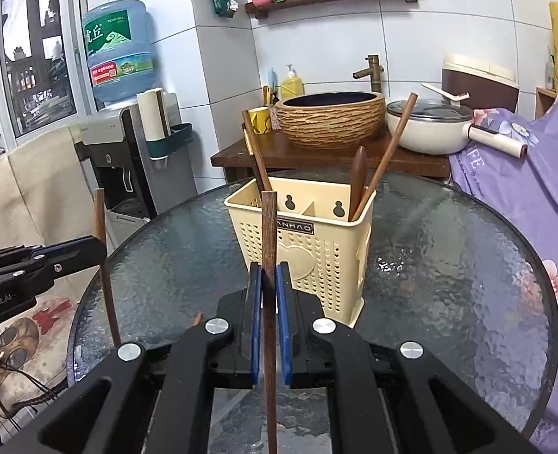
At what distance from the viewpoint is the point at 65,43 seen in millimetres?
740

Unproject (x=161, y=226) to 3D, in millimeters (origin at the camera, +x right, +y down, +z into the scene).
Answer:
(-255, 3, 587)

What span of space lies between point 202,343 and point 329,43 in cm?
124.0

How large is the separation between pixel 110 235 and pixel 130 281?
87.0cm

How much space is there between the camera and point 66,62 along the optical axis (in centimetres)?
78.0

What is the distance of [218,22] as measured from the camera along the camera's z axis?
34.40 inches

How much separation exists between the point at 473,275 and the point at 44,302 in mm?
889

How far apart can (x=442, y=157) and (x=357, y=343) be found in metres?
0.802

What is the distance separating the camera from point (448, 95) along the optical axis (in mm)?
662

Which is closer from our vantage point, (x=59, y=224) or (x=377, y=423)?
(x=377, y=423)

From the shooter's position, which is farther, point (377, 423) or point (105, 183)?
point (105, 183)

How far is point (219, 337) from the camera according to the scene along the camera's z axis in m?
0.076

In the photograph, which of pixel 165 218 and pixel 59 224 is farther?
pixel 59 224

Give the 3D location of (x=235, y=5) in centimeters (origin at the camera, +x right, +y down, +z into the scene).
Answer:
(-15.8, -82.8, 82.6)

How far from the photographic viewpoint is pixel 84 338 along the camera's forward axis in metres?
0.324

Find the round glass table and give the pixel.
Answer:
[475, 291]

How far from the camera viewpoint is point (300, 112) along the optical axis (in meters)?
0.798

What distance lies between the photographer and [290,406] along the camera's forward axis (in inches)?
9.60
